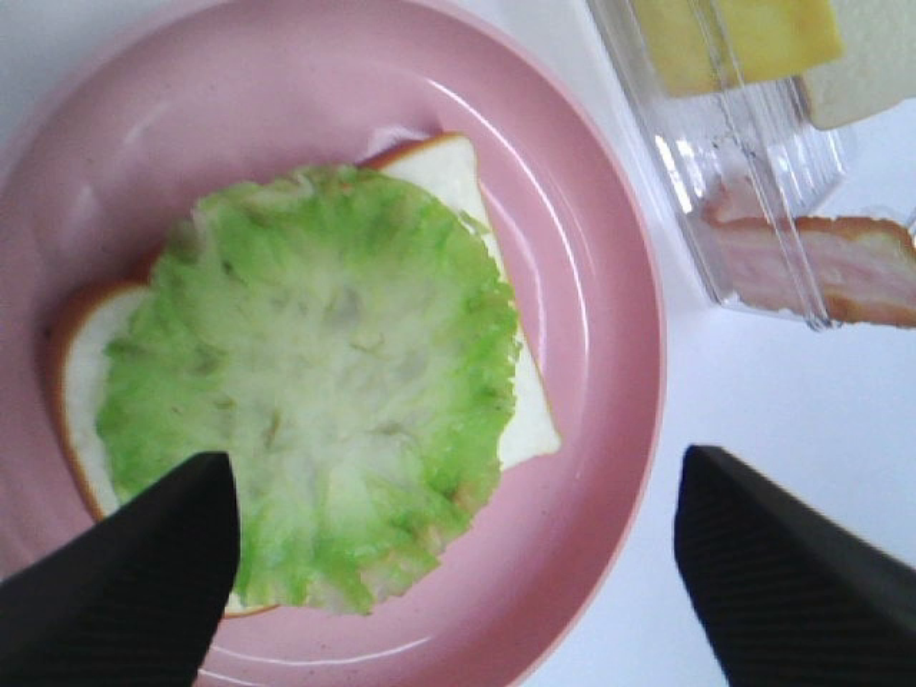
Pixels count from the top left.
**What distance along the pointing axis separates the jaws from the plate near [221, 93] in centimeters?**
about 9.3 cm

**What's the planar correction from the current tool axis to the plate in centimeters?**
6.0 cm left, then 6.0 cm up

